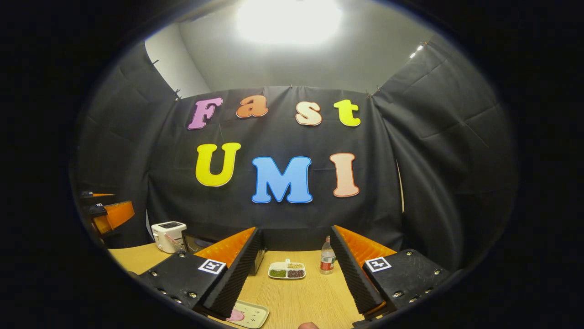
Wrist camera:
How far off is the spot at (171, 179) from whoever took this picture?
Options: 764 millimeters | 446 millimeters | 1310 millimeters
764 millimeters
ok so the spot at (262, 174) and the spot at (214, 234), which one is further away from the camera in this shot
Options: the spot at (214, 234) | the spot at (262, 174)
the spot at (262, 174)
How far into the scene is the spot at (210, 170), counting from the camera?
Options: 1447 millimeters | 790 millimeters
790 millimeters
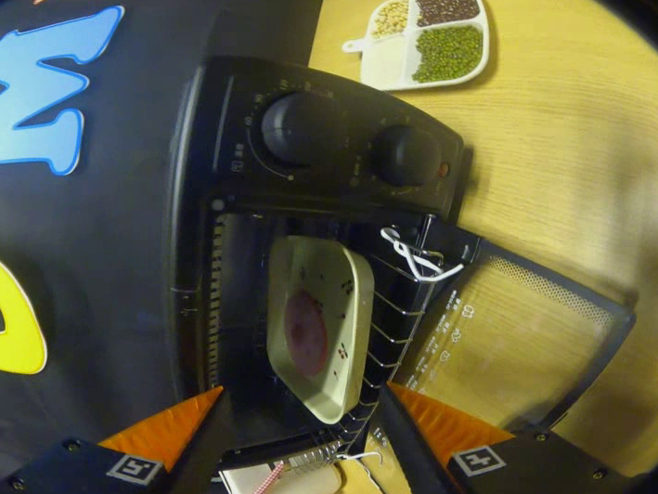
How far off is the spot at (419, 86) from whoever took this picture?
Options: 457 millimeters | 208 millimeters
208 millimeters
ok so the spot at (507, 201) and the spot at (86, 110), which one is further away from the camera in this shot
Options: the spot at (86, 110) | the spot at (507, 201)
the spot at (86, 110)
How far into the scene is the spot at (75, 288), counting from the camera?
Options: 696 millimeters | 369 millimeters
369 millimeters
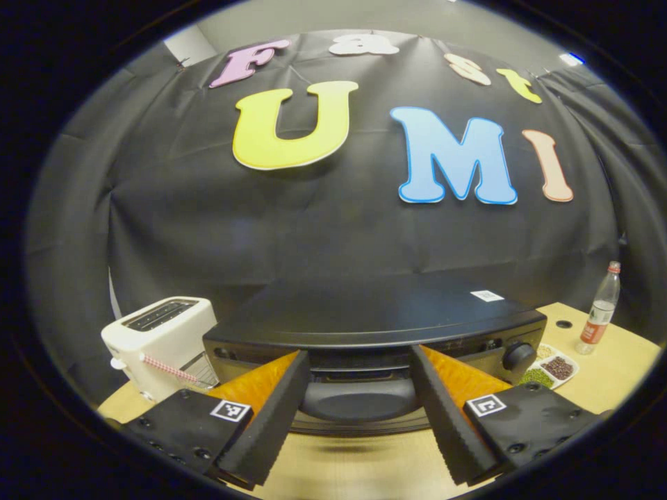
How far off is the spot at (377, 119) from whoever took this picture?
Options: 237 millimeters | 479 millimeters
479 millimeters
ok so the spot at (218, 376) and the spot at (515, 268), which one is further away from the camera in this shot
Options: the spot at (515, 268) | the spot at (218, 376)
the spot at (515, 268)
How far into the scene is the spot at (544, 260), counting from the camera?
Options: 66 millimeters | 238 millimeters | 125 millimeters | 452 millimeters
452 millimeters
